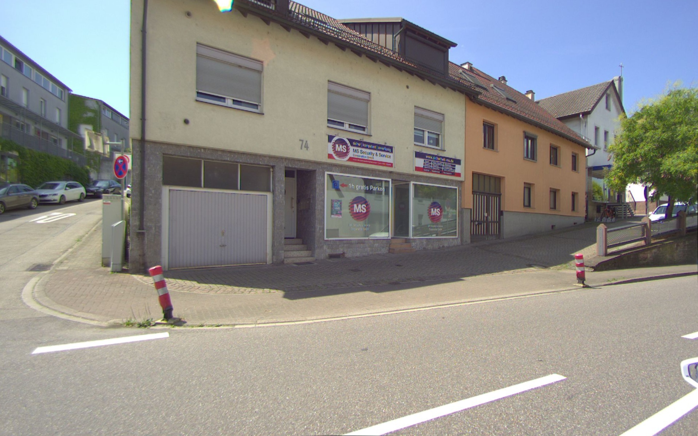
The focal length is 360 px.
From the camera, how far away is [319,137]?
38.3 feet

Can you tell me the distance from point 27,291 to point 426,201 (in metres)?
12.4

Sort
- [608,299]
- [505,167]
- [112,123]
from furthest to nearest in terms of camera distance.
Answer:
[112,123] → [505,167] → [608,299]

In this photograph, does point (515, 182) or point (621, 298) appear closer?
point (621, 298)

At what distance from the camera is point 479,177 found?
17.4 metres

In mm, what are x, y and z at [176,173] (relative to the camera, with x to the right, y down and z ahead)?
(-4698, -1203, 9585)

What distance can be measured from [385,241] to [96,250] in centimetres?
937

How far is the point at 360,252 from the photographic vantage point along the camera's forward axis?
1282 centimetres

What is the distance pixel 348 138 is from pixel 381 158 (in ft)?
5.20

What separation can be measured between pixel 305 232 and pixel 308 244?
1.88 feet

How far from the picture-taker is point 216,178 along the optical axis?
10171mm

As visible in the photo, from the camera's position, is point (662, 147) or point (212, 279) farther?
point (662, 147)

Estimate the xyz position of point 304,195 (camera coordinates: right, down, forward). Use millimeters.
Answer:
(-1663, -841, 12472)

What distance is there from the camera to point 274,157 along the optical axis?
10875 mm

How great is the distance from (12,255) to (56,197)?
1725 cm

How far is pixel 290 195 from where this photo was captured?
13173mm

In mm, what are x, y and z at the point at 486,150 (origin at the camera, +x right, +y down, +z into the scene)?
(6490, -3262, 17281)

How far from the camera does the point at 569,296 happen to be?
309 inches

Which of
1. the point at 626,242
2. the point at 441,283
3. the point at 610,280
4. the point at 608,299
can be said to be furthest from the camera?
the point at 626,242

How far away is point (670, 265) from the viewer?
13.2 meters

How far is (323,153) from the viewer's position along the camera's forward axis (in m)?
11.8

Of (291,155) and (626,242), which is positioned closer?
(291,155)

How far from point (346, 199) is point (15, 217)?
51.4 feet
